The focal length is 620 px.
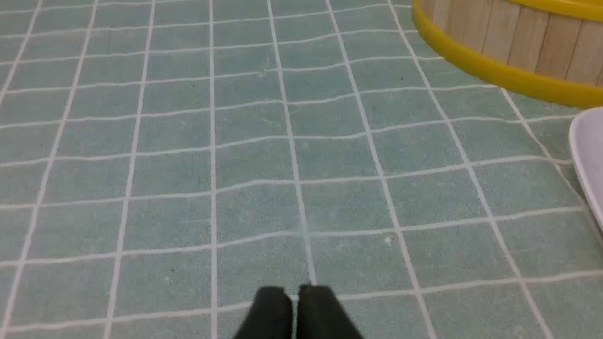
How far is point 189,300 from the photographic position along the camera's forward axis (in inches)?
11.23

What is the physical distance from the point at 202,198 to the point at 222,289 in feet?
0.209

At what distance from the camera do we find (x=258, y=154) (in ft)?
1.191

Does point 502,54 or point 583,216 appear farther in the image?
point 502,54

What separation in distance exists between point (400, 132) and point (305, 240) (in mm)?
103

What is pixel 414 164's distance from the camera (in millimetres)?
353

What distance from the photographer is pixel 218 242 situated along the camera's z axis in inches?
12.28

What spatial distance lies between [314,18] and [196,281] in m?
0.264

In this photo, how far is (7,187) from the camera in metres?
0.348

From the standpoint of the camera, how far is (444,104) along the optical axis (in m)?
0.396

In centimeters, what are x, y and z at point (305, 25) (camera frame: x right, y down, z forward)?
(0.3, -11.1, 47.9)

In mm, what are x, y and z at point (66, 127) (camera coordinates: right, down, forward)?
(-148, -27, 388)

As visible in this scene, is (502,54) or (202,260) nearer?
(202,260)

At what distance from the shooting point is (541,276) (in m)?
0.291

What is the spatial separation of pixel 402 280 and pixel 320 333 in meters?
0.204

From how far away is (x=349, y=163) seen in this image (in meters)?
0.354

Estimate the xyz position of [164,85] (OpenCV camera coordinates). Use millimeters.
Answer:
(-93, -57, 422)

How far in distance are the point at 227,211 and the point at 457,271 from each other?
0.120 m

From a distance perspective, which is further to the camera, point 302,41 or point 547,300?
point 302,41

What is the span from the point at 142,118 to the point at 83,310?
0.148m

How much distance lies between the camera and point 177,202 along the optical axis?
1.096 feet
